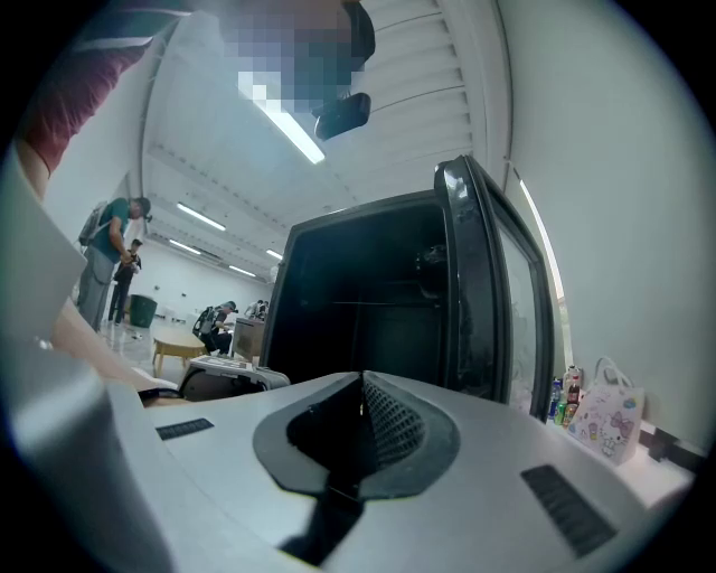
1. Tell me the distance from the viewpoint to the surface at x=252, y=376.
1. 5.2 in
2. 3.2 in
1
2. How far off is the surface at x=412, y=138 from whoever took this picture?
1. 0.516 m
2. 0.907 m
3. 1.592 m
3
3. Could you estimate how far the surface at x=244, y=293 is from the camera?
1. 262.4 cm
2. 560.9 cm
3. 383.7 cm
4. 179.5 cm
2
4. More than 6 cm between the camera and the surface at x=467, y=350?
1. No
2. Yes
2
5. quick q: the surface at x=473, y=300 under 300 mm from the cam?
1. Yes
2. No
1
